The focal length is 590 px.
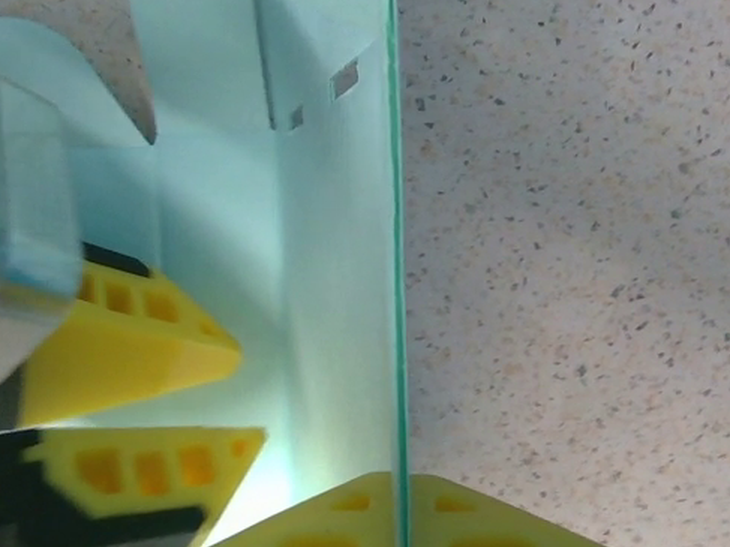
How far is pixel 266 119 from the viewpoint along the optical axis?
19.2 cm

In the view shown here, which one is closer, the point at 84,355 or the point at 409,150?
the point at 84,355

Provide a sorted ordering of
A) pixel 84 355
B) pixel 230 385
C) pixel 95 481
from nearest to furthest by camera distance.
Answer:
pixel 95 481
pixel 84 355
pixel 230 385

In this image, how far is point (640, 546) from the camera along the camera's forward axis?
0.21 metres

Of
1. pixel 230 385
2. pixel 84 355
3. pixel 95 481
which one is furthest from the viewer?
pixel 230 385

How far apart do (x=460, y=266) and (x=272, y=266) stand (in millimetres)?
66

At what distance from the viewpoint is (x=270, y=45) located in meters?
0.19

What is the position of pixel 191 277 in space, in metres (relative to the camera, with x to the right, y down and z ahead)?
(-0.056, 0.002, 0.194)

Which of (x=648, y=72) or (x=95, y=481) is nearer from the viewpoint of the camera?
(x=95, y=481)

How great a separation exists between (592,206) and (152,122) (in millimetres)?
155

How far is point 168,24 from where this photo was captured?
0.20m

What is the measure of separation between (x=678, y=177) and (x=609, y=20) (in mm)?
63

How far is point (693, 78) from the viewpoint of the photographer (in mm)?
212

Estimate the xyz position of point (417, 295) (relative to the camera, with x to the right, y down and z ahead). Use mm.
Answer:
(19, 8, 206)

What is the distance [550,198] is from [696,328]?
0.07m

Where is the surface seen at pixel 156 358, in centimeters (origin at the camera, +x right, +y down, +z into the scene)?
(-5.5, 2.3, 15.8)

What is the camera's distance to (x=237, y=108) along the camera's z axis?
0.632 feet

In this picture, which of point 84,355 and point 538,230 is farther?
point 538,230

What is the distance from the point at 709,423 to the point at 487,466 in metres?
0.09

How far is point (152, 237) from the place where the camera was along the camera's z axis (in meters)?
0.19

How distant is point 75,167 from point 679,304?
21.5cm

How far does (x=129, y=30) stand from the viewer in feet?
0.65

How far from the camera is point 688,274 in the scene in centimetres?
21.2
